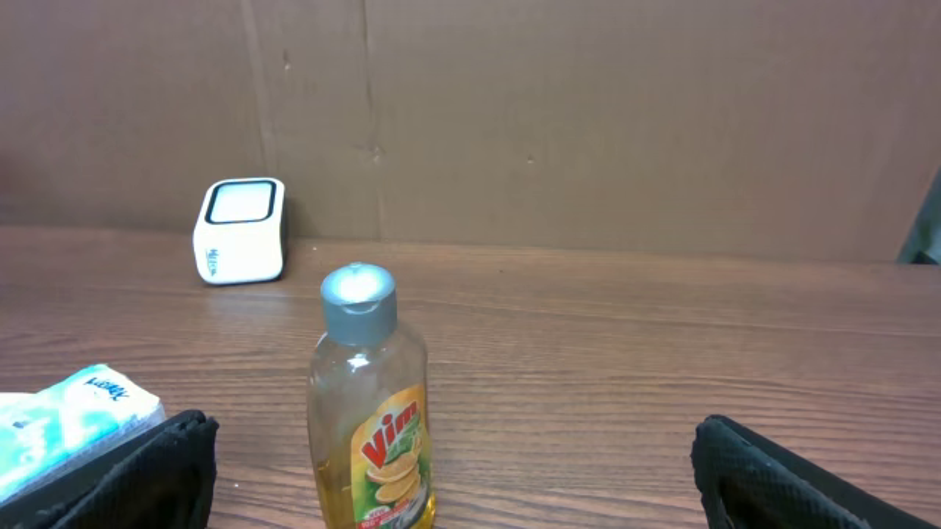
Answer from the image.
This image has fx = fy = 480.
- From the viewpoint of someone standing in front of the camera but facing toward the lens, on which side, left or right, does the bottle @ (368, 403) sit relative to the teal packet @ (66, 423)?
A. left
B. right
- A
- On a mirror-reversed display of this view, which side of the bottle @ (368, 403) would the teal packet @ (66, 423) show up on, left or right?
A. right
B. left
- A
